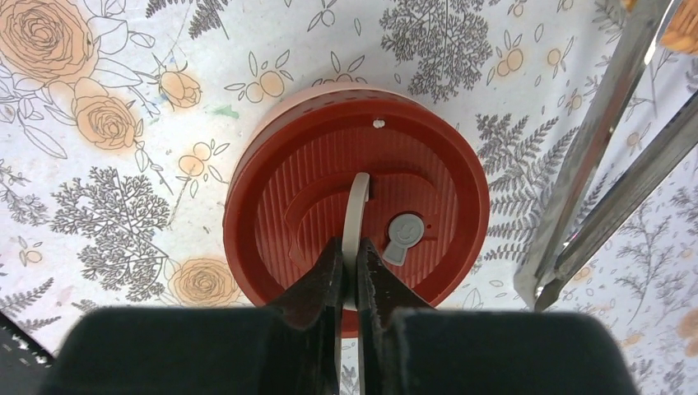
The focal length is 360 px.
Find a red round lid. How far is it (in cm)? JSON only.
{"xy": [342, 133], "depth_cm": 13.4}
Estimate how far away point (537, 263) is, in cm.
23.8
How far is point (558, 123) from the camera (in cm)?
21.7
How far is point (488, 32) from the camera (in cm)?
18.6
